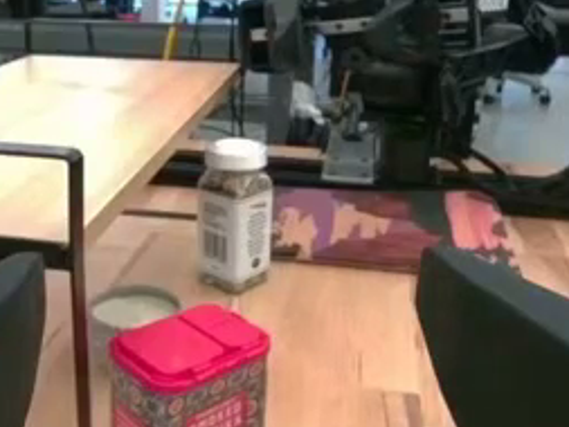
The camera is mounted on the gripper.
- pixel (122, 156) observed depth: 35.7 cm
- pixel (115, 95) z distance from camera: 49.3 cm
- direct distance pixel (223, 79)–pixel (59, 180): 26.7 cm
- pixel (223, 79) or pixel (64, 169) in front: pixel (64, 169)
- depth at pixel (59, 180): 31.7 cm
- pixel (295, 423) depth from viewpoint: 40.9 cm
